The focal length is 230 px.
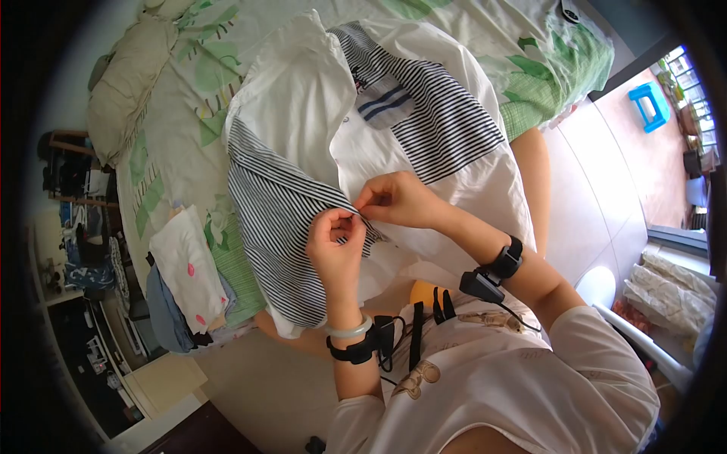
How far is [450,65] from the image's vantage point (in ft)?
0.89

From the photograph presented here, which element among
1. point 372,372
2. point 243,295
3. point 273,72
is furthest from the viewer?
point 243,295

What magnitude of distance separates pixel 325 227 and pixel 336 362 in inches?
8.21

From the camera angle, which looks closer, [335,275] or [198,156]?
[335,275]

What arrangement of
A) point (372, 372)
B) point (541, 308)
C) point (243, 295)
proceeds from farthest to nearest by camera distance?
1. point (243, 295)
2. point (372, 372)
3. point (541, 308)

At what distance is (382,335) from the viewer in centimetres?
32.0

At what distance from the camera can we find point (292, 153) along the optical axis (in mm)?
346

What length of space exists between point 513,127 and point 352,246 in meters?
0.31

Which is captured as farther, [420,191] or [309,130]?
[309,130]

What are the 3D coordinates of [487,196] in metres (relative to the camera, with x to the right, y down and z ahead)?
(0.176, -0.041, 0.322)

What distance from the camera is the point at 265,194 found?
13.19 inches

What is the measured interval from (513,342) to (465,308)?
0.13 metres

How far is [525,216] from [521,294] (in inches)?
4.68

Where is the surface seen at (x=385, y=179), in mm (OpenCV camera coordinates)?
(16, -55, 287)

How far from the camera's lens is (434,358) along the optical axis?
1.040ft

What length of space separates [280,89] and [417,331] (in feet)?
1.80

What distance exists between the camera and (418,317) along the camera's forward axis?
1.596 ft

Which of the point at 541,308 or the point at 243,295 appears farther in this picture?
the point at 243,295

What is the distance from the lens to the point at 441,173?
31.5 cm

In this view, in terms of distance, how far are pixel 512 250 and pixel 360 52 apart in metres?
0.37

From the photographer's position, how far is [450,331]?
373mm

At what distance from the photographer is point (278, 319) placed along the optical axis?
0.35m

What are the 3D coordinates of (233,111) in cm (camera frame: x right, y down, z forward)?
(-27.6, -22.3, 36.1)
